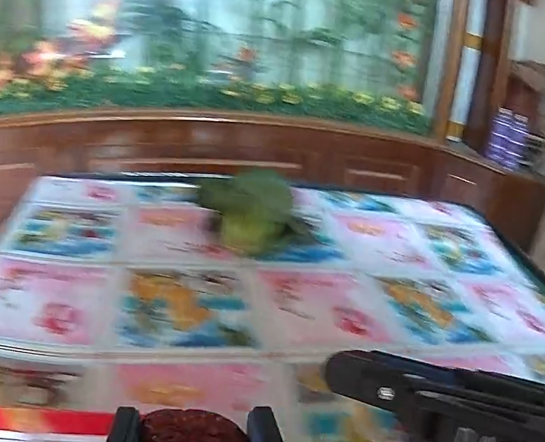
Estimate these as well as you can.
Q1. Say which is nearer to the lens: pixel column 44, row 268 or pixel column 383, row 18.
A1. Pixel column 44, row 268 is in front.

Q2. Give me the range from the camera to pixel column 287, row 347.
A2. That's 37.4cm.

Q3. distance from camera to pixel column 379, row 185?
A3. The camera is 155.3cm from pixel column 379, row 185.

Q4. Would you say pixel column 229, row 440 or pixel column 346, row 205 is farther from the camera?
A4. That's pixel column 346, row 205.

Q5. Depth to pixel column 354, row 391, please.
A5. I'd say 16.7cm.

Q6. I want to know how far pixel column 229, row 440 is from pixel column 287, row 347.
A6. The distance is about 27.8cm.

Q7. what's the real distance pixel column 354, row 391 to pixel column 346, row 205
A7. Roughly 52.7cm in a straight line.

